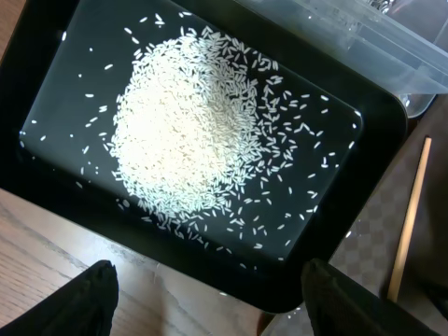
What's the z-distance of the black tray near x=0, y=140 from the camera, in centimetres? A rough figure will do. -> About 22 cm.
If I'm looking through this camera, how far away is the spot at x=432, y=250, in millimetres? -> About 291 mm.
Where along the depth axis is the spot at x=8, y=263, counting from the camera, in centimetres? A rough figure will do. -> About 25 cm.
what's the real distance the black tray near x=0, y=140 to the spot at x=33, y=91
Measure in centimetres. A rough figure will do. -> About 5 cm.
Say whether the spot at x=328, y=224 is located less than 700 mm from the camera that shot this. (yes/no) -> Yes.
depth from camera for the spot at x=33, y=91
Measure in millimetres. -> About 230 mm.
